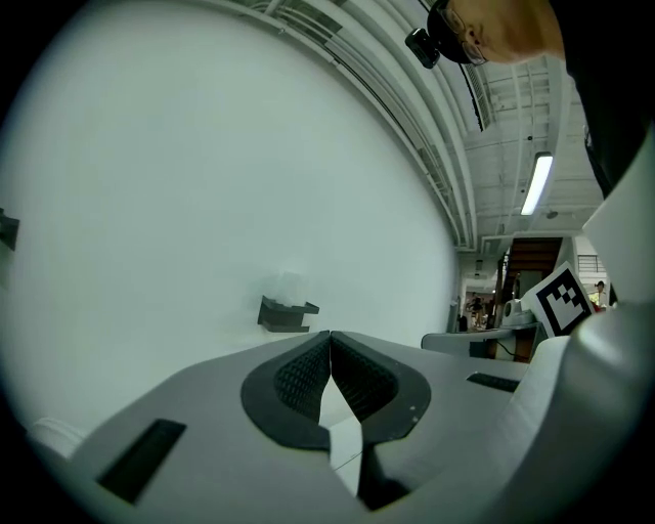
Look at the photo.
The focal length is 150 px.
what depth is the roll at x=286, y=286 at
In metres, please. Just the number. 0.529
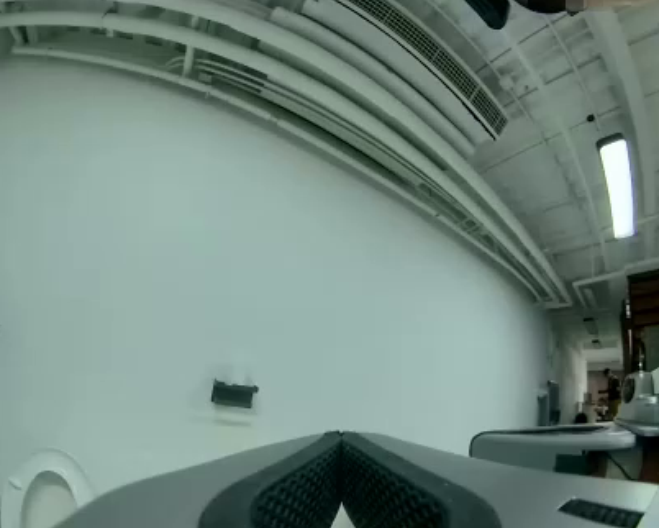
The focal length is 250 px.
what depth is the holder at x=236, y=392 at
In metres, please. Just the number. 0.891
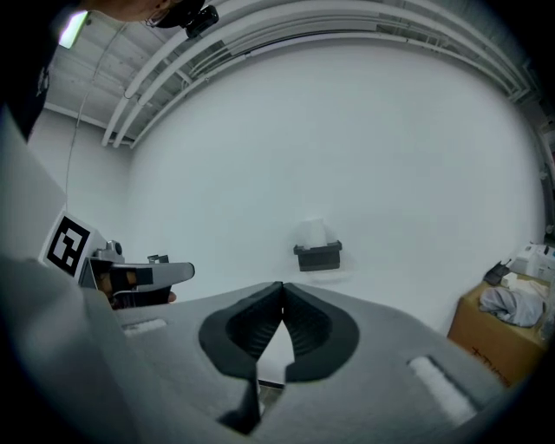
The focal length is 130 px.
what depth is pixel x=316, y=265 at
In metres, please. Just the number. 0.480
